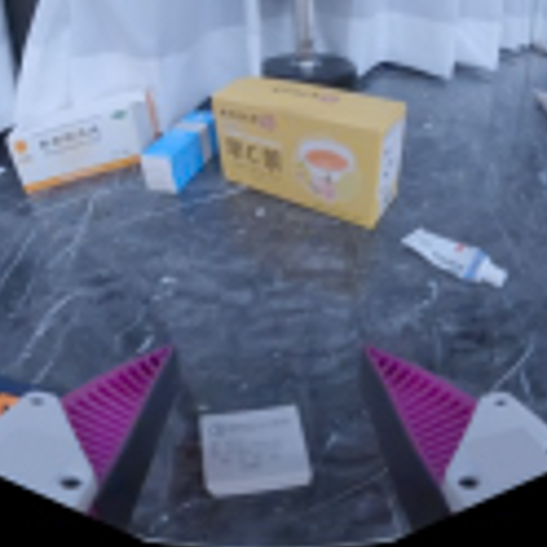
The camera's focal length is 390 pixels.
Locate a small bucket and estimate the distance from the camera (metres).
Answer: I can't see the small bucket here.
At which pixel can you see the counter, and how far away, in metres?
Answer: (x=306, y=310), 0.278 m
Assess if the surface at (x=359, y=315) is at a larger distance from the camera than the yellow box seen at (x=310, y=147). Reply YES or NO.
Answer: NO
